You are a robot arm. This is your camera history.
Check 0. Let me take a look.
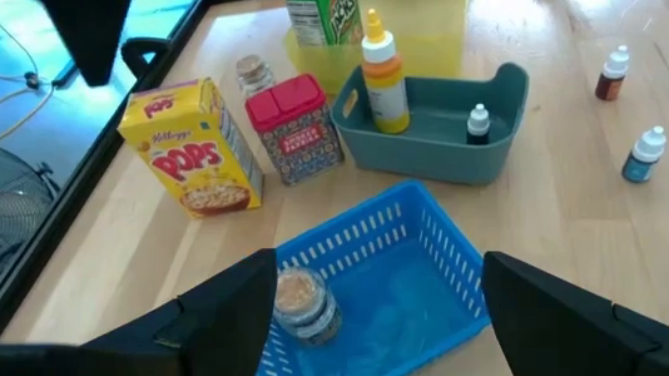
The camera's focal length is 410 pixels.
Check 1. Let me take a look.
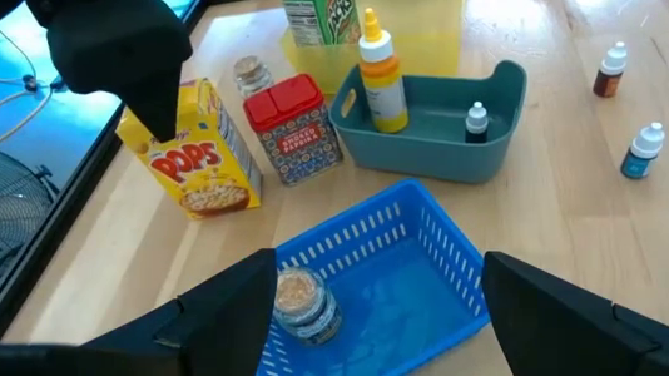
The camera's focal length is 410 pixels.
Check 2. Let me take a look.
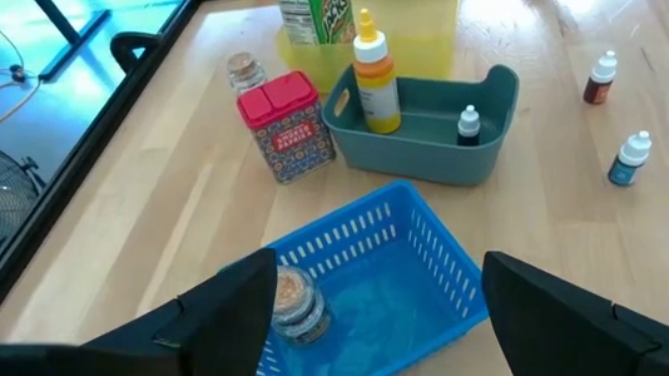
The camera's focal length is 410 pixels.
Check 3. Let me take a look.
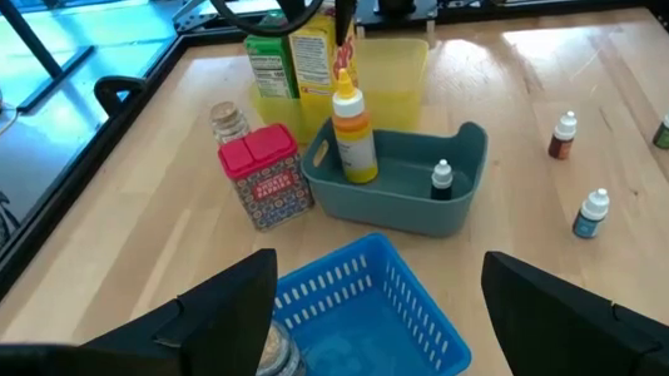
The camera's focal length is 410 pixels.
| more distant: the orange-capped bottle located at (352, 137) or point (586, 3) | point (586, 3) |
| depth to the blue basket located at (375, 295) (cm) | 32.3 |
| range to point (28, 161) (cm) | 208.9 |
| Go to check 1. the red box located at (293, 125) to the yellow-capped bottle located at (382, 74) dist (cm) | 8.8 |
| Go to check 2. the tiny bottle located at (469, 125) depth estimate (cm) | 33.9 |
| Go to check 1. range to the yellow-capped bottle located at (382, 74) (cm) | 34.9 |
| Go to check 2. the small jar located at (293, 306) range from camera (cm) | 25.0 |
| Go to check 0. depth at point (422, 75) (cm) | 42.8 |
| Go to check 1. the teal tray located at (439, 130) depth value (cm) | 38.7 |
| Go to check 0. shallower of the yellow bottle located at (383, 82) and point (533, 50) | yellow bottle located at (383, 82) |
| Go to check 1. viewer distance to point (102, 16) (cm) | 18.9 |
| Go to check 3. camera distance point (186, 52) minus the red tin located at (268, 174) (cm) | 34.9 |
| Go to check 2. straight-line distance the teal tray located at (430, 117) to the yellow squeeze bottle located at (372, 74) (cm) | 8.6 |
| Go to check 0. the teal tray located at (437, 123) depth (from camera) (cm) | 39.5 |
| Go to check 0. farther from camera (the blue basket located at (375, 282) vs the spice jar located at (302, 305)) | blue basket |
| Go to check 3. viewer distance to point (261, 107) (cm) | 45.4 |
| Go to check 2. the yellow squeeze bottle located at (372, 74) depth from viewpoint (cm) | 34.8 |
